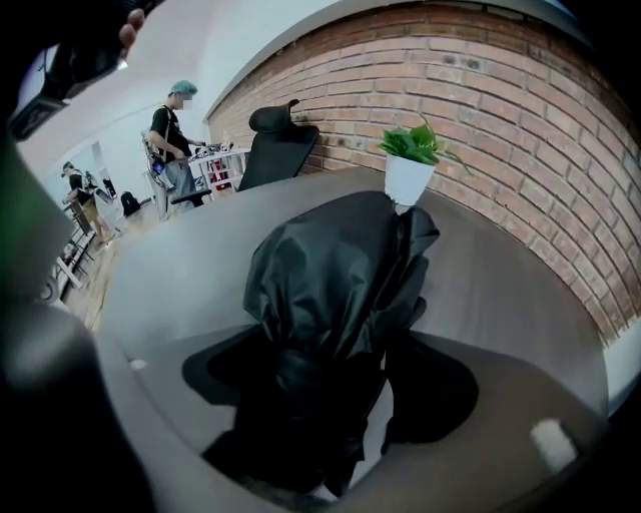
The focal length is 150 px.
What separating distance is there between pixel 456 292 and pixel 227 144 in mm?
1611

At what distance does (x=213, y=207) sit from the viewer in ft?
0.898

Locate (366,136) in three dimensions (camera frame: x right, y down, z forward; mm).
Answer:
(170, -452, 488)

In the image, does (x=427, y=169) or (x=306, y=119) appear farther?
(x=306, y=119)

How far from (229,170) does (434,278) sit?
164.9cm

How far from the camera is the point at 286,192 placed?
1.059 feet

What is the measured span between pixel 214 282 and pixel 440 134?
2.073ft

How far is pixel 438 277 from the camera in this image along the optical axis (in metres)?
0.160

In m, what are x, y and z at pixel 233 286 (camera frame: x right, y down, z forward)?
(-0.091, 0.034, 0.140)

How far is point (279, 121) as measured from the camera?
0.541 meters

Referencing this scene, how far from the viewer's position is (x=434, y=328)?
114mm

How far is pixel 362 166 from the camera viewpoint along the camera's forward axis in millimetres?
569

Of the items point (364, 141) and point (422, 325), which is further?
point (364, 141)

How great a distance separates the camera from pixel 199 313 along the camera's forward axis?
0.114 metres

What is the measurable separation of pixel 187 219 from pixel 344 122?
664mm

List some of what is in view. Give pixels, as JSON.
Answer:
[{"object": "umbrella", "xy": [336, 266]}]

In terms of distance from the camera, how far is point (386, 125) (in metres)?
0.414

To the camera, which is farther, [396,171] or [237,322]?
[396,171]
